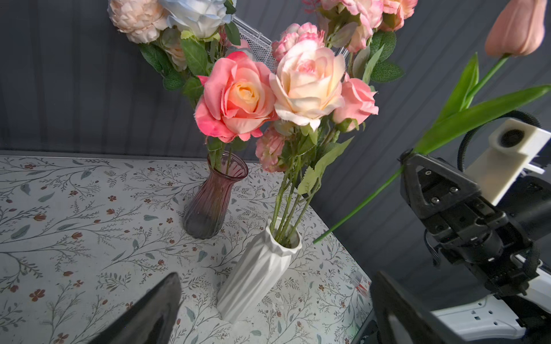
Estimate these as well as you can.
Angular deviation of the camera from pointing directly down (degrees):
62
